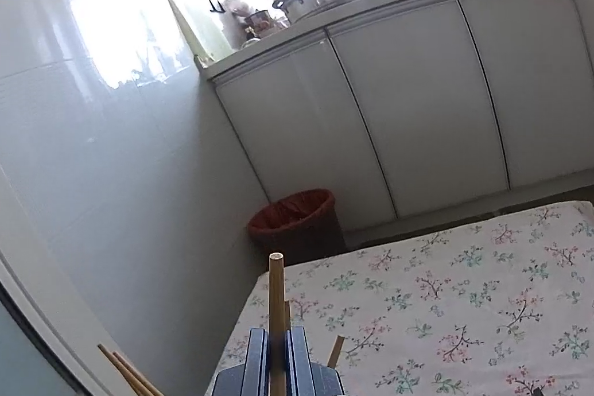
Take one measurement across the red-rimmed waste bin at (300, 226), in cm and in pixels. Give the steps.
Actual size ≈ 24.1 cm
Opposite edges: (251, 238), (337, 219)
Size in pixels = √((337 − 251)² + (238 − 219)²) = 88 px
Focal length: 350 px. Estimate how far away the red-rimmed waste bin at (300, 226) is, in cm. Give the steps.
Depth = focal length × actual size / size in pixels = 350 × 24.1 / 88 = 95.9 cm
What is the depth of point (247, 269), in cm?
99.3
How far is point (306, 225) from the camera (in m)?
0.900
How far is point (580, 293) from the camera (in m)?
0.310
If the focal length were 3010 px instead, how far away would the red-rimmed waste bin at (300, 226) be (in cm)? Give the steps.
Depth = focal length × actual size / size in pixels = 3010 × 24.1 / 88 = 824.3 cm
